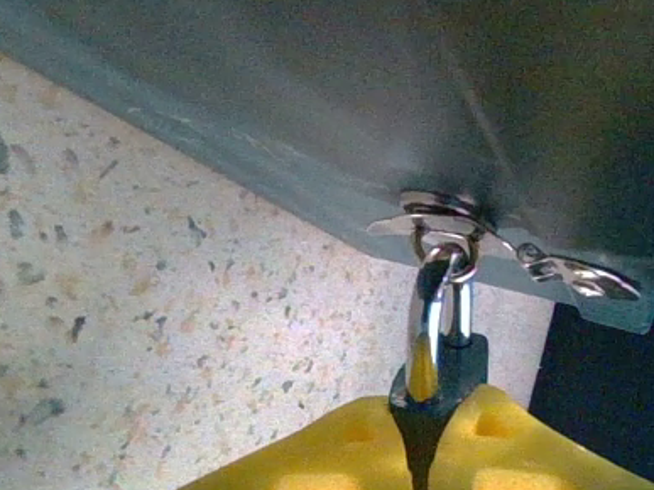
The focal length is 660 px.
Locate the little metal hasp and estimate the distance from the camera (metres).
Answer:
[445,222], 0.099 metres

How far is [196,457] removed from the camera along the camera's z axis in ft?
0.449

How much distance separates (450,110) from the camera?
63mm

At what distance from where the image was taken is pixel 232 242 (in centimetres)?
12.9

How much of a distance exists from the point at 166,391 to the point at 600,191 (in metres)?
0.084

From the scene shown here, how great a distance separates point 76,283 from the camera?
99 mm

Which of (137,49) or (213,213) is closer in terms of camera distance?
(137,49)

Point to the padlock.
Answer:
[436,321]

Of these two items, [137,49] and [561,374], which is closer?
[137,49]

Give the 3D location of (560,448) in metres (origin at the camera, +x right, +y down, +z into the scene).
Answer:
(0.026, 0.023, 0.073)

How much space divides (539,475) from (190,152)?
71 mm

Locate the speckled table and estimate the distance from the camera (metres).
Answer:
[41, 298], 0.094 metres

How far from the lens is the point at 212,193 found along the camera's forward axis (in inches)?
4.72

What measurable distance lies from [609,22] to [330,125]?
39 millimetres

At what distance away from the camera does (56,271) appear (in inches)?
3.75

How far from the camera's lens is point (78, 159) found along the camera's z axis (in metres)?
0.093

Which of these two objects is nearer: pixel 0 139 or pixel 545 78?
pixel 545 78

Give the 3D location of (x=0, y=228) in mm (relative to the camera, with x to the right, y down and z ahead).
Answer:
(-40, -2, 86)

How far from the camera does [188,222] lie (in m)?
0.117

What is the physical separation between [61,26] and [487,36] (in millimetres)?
44
